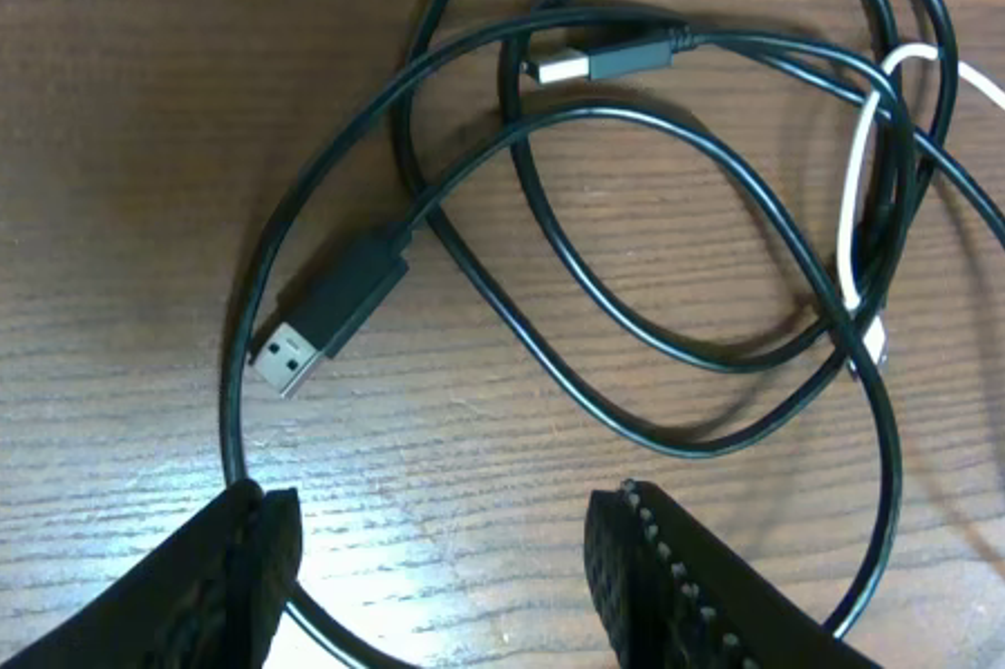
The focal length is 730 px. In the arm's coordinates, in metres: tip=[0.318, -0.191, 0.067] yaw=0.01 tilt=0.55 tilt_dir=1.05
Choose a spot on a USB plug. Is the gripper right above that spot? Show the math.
USB plug: at (359, 278)
Where the gripper would land: (343, 416)
Offset right in the image ≈ 0.001 m
Offset up in the image ≈ 0.032 m
Image right, in the arm's axes = (cos(yaw), sin(yaw)) = (cos(0.01), sin(0.01)) = (1.000, 0.010)
Image up, in the arm's axes = (-sin(yaw), cos(yaw)) = (-0.010, 1.000)
Move = offset right · image right + offset up · image up = 0.001 · (1.000, 0.010) + 0.032 · (-0.010, 1.000) = (0.001, 0.032) m
New position = tip + move = (0.318, -0.191) + (0.001, 0.032) = (0.319, -0.159) m
Distance to move = √(0.001² + 0.032²) = 0.032 m
Lined up (within 0.02 m)? 0.032 ≥ 0.02, so no
